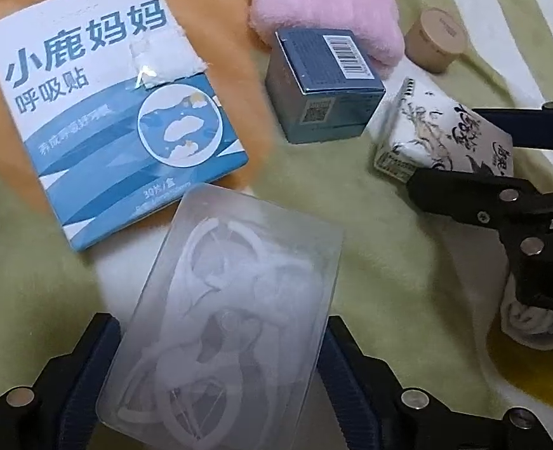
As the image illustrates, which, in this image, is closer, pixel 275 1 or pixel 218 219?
pixel 218 219

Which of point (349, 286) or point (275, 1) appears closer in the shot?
point (349, 286)

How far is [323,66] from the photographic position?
0.471ft

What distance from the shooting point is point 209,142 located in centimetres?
12.4

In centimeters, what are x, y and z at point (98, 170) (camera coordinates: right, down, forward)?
(-5.3, -1.7, 10.8)

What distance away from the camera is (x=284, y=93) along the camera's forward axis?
0.503ft

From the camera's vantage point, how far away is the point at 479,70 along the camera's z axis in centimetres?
22.2

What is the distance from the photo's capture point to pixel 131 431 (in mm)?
93

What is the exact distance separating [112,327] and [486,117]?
185 mm

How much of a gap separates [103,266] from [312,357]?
0.07 metres

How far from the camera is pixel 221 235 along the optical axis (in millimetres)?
120

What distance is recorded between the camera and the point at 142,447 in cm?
10.2

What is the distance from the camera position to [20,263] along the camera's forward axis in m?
0.11

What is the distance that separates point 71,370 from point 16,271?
0.06 metres

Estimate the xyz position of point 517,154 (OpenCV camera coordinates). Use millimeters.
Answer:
(146, -41, 199)

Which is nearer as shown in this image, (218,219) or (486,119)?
(218,219)
